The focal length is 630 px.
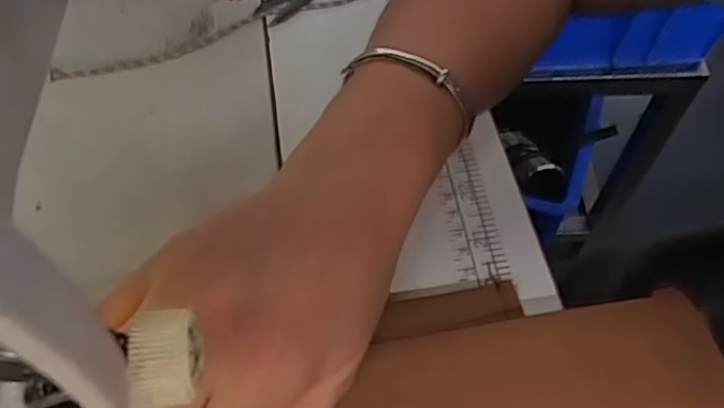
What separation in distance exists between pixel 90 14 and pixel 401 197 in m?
0.203

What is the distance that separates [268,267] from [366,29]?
21.9 centimetres

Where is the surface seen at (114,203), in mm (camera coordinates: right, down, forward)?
(-123, 0, 306)

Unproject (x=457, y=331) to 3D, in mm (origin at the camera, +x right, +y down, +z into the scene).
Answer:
(38, 52, 260)

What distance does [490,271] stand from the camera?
0.282 meters

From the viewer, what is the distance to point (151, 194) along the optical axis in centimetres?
30.9

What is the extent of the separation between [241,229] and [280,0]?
8.11 inches

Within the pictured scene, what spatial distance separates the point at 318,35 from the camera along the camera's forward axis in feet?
1.239

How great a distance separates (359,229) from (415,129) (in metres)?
0.050

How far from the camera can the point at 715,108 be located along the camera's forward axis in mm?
1074

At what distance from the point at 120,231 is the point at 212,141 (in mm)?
63

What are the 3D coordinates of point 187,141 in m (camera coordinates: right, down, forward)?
(-0.089, -0.032, 0.316)

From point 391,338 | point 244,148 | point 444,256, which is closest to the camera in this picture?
point 391,338

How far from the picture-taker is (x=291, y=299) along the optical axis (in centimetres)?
20.3

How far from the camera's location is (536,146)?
826 millimetres

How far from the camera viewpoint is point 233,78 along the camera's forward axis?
1.051 feet

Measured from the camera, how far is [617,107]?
0.825 m

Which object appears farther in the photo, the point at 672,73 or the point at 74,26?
the point at 672,73

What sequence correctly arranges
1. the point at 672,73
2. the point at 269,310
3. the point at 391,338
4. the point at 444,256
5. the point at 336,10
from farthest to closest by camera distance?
the point at 672,73
the point at 336,10
the point at 444,256
the point at 391,338
the point at 269,310

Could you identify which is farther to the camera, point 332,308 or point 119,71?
point 119,71

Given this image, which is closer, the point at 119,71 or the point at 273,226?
the point at 273,226

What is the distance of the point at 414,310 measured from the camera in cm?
26.9

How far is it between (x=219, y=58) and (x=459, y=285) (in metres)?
0.176
